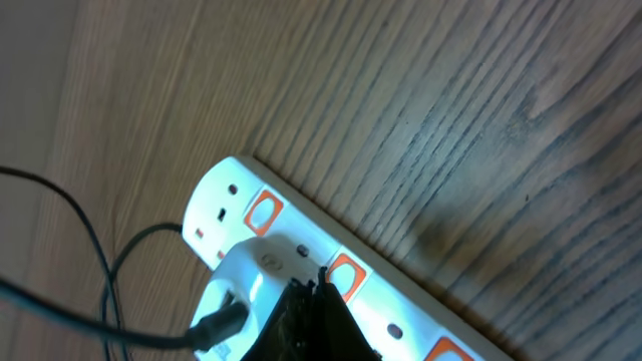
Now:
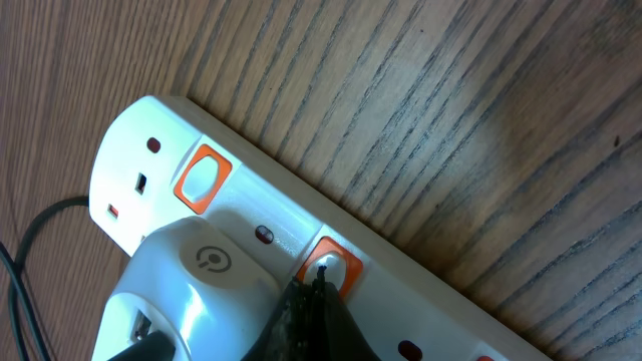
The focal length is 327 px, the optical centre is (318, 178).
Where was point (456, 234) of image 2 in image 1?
[432, 256]
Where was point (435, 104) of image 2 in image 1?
[416, 169]
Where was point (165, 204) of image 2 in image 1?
[237, 229]
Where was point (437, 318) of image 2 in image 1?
[413, 310]
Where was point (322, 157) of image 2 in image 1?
[343, 201]
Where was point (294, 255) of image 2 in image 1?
[321, 264]
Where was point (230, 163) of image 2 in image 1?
[282, 203]
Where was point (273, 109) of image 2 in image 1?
[311, 167]
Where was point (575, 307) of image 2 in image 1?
[512, 309]
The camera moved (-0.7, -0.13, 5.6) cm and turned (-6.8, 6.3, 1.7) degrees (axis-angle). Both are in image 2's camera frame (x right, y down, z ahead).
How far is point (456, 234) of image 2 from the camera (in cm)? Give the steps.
In image 1: (432, 256)
Lens distortion: small
With the camera's turn undone = (432, 256) rotated by (6.8, -6.3, -1.7) degrees = (393, 211)
Disparity in x = 393 - 456 = -63 px
Pixels from centre = 393 - 318 = 75 px
Depth = (focal length × move right - pixels from centre × move ahead) / disparity = (327 × (-0.7) - 75 × 5.6) / (-63) = (-228.9 - 420) / (-63) = -648.9 / (-63) = 10.3 cm
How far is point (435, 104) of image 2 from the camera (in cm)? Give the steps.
In image 1: (416, 169)
Lens distortion: small
With the camera's turn undone = (416, 169) rotated by (6.8, -6.3, -1.7) degrees = (378, 128)
Disparity in x = 378 - 435 = -57 px
Pixels from centre = 378 - 318 = 60 px
Depth = (focal length × move right - pixels from centre × move ahead) / disparity = (327 × (-0.7) - 60 × 5.6) / (-57) = (-228.9 - 336) / (-57) = -564.9 / (-57) = 9.9 cm
